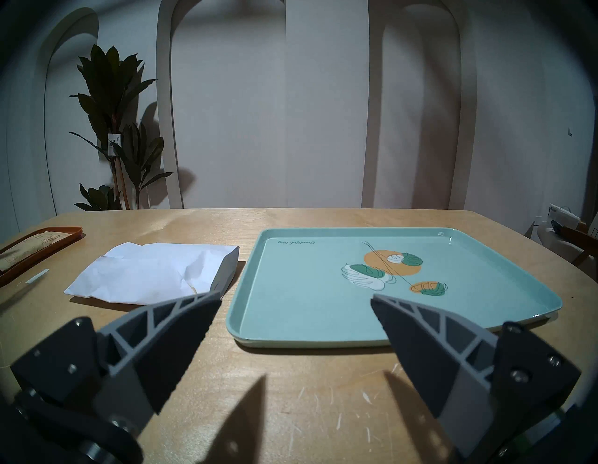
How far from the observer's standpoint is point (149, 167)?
131.3cm

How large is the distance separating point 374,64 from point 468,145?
87.8 centimetres

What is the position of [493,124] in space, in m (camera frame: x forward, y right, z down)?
(1.350, 1.407, -0.758)

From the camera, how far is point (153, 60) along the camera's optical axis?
1164 mm

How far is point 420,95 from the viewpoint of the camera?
1.474 metres

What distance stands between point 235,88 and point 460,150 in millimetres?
1678

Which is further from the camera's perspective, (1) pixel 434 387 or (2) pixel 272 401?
(2) pixel 272 401

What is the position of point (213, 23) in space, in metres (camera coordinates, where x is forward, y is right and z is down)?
(1.268, -0.546, -1.380)

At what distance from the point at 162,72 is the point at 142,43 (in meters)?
0.234

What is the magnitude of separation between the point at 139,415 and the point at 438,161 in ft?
6.640

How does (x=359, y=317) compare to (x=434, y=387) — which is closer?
(x=434, y=387)

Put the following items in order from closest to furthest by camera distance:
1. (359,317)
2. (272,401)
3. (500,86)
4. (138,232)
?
(272,401), (359,317), (138,232), (500,86)

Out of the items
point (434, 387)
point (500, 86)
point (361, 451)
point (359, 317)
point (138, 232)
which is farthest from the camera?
point (500, 86)

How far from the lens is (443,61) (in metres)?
1.389

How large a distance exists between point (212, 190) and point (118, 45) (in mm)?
1172

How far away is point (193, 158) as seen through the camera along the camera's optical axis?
1555 mm

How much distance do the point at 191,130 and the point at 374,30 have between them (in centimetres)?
144.1

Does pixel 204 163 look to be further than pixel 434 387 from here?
Yes

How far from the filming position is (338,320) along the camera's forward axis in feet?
0.632

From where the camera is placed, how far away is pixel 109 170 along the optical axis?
53.97 inches

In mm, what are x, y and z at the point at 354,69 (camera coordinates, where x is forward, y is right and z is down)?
(1254, 349, -963)

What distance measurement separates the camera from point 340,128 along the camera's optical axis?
1.366 m

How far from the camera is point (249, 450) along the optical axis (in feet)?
0.325
